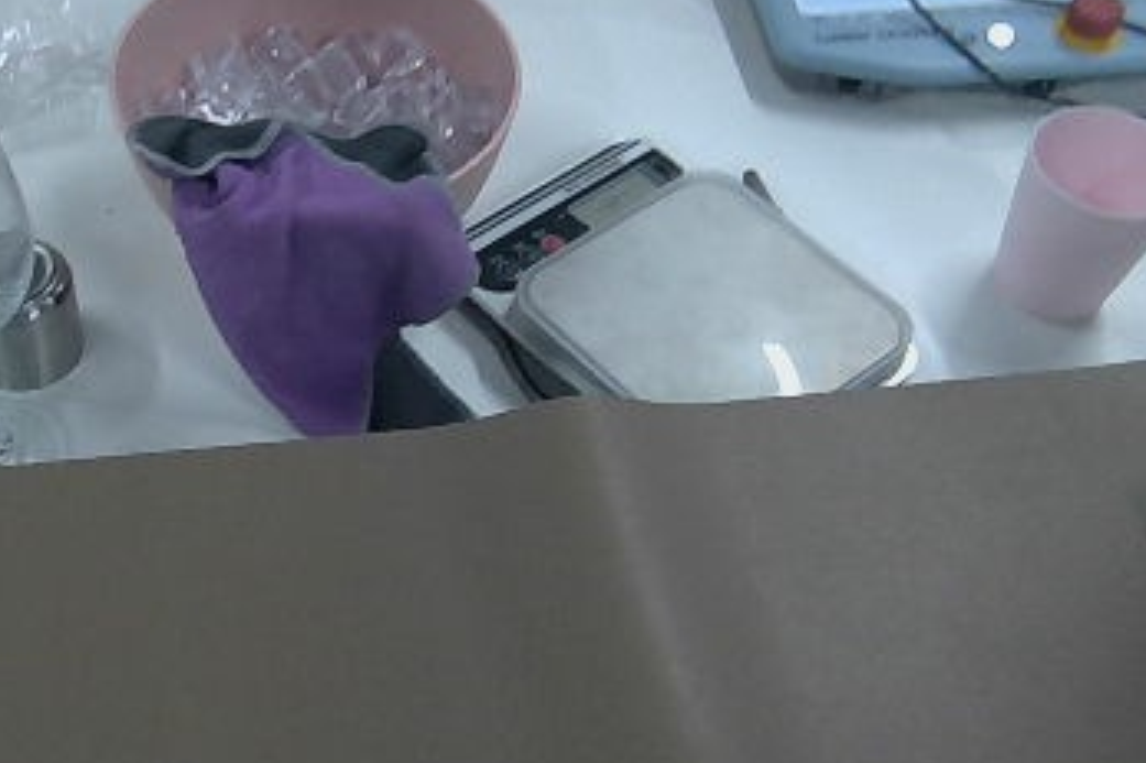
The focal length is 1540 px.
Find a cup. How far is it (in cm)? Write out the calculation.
Location: (1104, 180)
Endpoints: (1059, 320), (1128, 113)
Span in the image = √((1128 - 1059)² + (320 - 113)²) = 218 px
True span ≈ 10.4 cm
Depth = focal length · true span / span in the image = 1540 · 10.4 / 218 = 73.5 cm
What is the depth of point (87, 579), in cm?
55.4
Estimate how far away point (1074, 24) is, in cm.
85.2
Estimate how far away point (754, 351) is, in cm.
71.4
